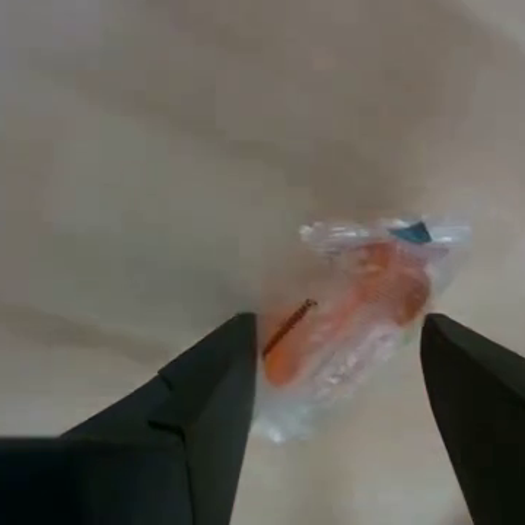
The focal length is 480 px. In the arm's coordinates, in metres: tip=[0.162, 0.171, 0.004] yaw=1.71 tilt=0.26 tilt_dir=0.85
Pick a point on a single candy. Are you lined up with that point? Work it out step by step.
Single candy: pixel (349, 317)
Where the gripper would land: (339, 311)
Offset right in the picture ≈ 0.003 m
Offset up in the picture ≈ -0.002 m
Picture right, in the arm's axes = (cos(yaw), sin(yaw)) = (cos(1.71), sin(1.71)) = (-0.139, 0.990)
Picture up, in the arm's axes = (-sin(yaw), cos(yaw)) = (-0.990, -0.139)
Move = offset right × picture right + offset up × picture up = 0.003 × (-0.139, 0.990) + (-0.002) × (-0.990, -0.139) = (0.002, 0.003) m
Goal = tip + move = (0.162, 0.171) + (0.002, 0.003) = (0.164, 0.174) m
Distance to move = √(0.002² + 0.003²) = 0.004 m
Lined up (within 0.02 m)? 0.004 < 0.02, so yes
